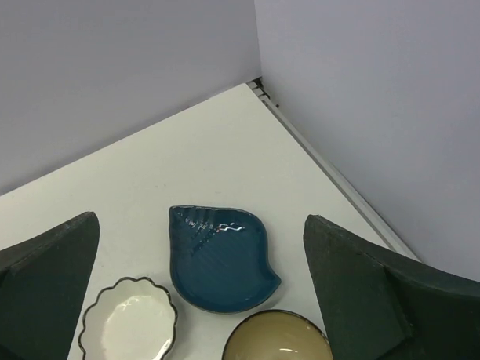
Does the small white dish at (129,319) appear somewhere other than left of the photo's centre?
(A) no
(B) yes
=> (A) no
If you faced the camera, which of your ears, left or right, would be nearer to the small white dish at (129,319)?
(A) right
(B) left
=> (A) right
